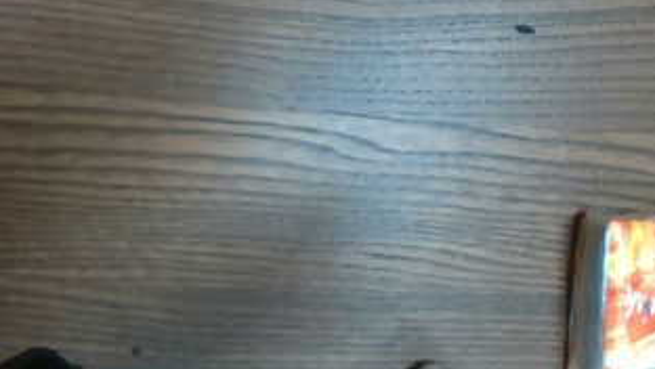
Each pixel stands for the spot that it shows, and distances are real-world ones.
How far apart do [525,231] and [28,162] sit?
198 mm

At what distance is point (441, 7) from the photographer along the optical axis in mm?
278

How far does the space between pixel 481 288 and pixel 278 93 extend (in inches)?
4.63

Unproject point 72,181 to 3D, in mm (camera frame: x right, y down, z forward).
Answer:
(-94, -2, 265)

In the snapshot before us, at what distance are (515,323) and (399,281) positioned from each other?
55mm

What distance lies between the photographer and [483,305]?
0.942ft

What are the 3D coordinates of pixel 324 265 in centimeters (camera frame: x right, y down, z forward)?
(0.0, 3.2, 27.8)

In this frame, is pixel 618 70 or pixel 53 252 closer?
pixel 53 252

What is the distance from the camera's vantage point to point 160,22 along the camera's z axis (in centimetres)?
26.5

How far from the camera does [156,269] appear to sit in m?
0.271

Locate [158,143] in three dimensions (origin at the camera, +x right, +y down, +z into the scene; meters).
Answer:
(-0.063, -0.016, 0.268)

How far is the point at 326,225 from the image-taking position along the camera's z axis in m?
0.278

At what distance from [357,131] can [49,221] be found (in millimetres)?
121

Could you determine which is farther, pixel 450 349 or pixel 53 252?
pixel 450 349

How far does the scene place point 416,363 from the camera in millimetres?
286

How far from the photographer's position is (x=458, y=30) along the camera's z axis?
0.279 metres

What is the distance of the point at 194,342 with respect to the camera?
274mm

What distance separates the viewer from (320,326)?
0.280m

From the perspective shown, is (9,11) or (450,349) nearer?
(9,11)

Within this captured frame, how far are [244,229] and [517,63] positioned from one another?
0.436ft

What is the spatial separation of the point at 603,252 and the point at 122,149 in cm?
19.2
